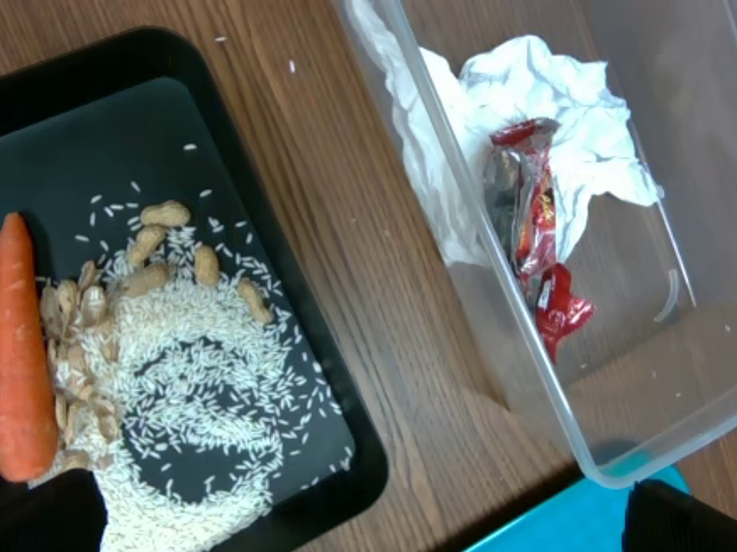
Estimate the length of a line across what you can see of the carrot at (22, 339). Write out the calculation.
Real size: about 13.1 cm
Endpoints: (22, 220), (22, 480)
Size in the image = 480 - 220 = 260 px
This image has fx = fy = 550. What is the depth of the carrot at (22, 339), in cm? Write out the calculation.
Depth = focal length * real size / size in the image = 550 * 13.1 / 260 = 27.7 cm
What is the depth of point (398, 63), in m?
0.284
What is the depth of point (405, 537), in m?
0.349
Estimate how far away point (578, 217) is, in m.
0.328
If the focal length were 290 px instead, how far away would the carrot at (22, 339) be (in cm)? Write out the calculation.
Depth = focal length * real size / size in the image = 290 * 13.1 / 260 = 14.6 cm
